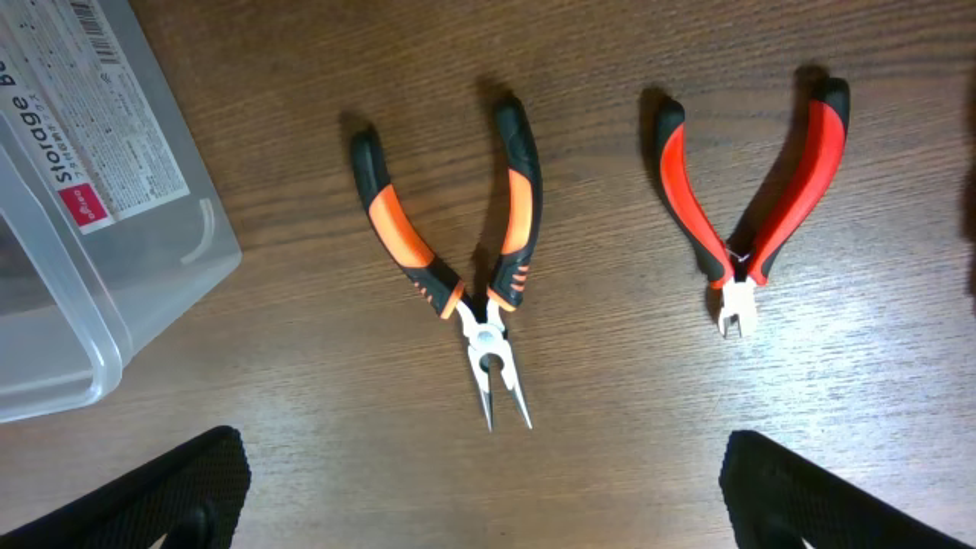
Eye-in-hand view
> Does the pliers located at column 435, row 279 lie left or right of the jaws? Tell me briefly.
Left!
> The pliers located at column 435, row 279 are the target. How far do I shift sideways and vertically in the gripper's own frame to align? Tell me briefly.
It's 23 millimeters to the left and 25 millimeters down.
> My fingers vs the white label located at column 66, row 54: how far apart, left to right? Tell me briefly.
My estimate is 146 millimeters to the left.
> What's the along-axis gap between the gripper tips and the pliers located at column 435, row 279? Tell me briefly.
130 millimeters more.
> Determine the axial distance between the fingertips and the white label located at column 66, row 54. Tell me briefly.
115 millimeters.
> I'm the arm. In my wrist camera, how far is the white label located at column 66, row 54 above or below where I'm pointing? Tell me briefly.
69 millimeters up.
